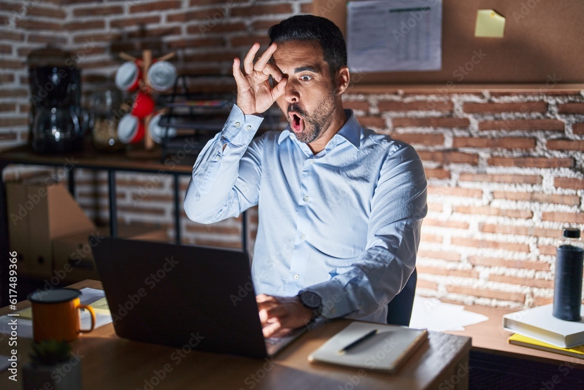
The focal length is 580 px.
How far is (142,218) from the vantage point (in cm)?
323

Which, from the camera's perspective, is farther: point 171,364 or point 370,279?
point 370,279

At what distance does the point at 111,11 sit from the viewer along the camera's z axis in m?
3.17

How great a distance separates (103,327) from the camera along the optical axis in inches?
47.6

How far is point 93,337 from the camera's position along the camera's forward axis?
1.16 metres

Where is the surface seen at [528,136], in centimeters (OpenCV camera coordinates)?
(90, -22, 222)

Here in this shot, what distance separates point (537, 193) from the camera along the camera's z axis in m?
2.22

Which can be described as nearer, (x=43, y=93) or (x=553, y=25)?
(x=553, y=25)

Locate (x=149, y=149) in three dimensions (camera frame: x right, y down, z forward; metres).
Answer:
(-0.70, -0.22, 2.87)

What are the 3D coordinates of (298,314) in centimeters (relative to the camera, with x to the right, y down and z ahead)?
(1, 24, 117)

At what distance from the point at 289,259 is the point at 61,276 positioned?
155 cm

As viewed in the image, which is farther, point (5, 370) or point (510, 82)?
point (510, 82)

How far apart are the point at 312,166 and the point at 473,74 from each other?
34.3 inches

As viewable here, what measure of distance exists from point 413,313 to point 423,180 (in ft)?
2.53

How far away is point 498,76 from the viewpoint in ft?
7.34

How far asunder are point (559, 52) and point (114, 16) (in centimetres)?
224

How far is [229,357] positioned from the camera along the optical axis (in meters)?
1.05

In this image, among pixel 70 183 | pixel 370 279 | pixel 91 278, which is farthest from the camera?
pixel 70 183

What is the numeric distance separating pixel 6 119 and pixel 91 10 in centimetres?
76

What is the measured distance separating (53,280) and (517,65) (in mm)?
2297

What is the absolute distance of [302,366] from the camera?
3.30ft

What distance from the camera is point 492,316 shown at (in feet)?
7.34

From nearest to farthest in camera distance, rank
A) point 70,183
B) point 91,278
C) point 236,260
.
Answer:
1. point 236,260
2. point 91,278
3. point 70,183
